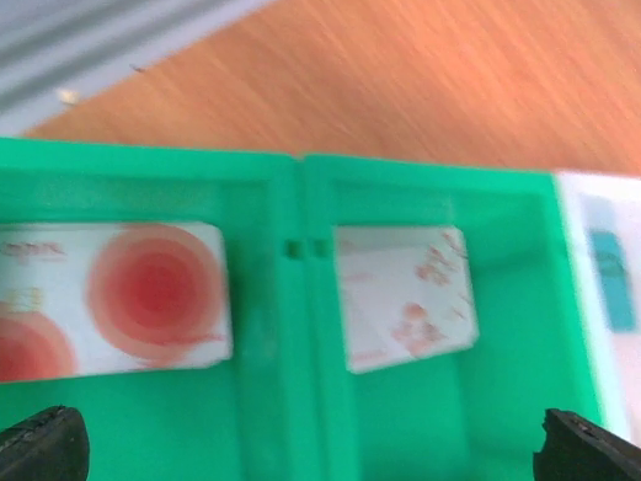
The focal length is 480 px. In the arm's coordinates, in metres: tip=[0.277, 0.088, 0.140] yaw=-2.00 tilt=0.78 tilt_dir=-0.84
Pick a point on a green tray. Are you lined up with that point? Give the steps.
Green tray: pixel (271, 457)
Spot straight below the gripper: (202, 407)
Error right in the picture: about 0.016 m
Error up in the picture: about -0.015 m
Picture right, in the arm's axes = (cos(yaw), sin(yaw)) = (cos(-2.00), sin(-2.00)) = (-0.416, -0.909)
Picture up, in the arm's axes = (-sin(yaw), cos(yaw)) = (0.909, -0.416)
Move = error right * picture right + error up * picture up = 0.016 * (-0.416, -0.909) + (-0.015) * (0.909, -0.416) = (-0.020, -0.008) m
Target = tip + move = (0.277, 0.088) + (-0.020, -0.008) = (0.257, 0.080) m
Distance to move = sqrt((-0.020)^2 + (-0.008)^2) = 0.022 m
Lined up (within 0.02 m)? 0.022 >= 0.02, so no
